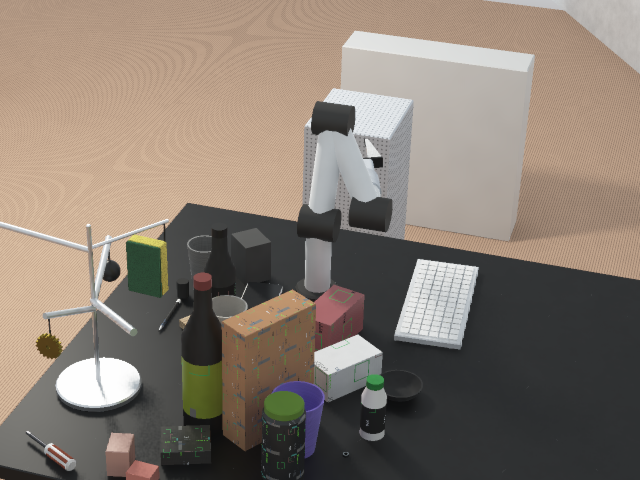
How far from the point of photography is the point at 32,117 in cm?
536.5

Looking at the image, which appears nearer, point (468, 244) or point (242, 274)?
point (242, 274)

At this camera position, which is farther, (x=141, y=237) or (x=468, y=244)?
(x=468, y=244)

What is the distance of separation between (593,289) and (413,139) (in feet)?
5.887

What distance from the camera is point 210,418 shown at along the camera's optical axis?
2.313m

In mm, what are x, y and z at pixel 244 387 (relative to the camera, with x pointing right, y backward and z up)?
(-125, -2234, -245)

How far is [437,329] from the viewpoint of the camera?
261.5cm

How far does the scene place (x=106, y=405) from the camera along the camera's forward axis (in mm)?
2381

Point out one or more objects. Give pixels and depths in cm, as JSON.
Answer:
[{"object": "gear", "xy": [49, 346], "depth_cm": 229.7}, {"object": "block", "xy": [142, 471], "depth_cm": 220.6}]

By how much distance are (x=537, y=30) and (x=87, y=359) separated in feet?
14.153

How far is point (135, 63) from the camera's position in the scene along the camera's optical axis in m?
5.882

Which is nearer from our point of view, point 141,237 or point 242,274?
point 141,237

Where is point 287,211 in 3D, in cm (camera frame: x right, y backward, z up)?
(-11.4, -474.1, 10.0)

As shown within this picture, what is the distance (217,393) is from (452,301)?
618 mm

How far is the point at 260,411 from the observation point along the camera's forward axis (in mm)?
2286

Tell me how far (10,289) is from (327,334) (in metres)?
1.991

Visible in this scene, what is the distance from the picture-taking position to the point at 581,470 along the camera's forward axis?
89.79 inches

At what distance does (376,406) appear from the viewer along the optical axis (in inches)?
90.50
